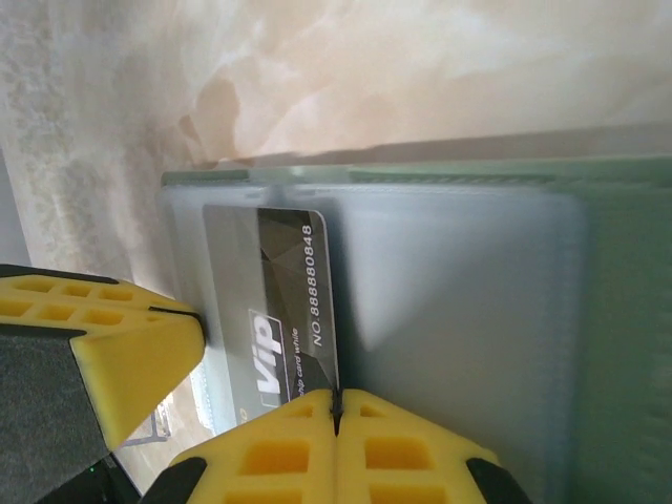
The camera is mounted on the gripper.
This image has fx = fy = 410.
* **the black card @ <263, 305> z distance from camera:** 111mm
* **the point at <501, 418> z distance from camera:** 72mm
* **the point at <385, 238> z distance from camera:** 82mm
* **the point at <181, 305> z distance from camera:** 144mm
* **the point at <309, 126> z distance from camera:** 99mm
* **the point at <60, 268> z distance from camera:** 381mm
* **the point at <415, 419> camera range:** 76mm
